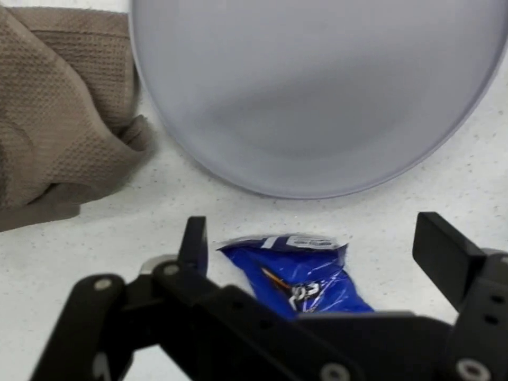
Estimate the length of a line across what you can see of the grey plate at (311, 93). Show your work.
Physical size ≈ 24.9 cm
Opposite edges: (152, 99), (479, 99)
Apparent size = 479 − 152 = 327 px
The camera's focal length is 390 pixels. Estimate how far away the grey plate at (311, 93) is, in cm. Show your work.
Distance = focal length × physical size ÷ apparent size = 390 × 24.9 ÷ 327 = 29.7 cm
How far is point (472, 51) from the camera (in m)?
0.279
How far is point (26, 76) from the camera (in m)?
0.299
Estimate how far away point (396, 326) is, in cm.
9.2
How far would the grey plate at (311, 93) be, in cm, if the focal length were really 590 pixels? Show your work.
Distance = focal length × physical size ÷ apparent size = 590 × 24.9 ÷ 327 = 44.9 cm
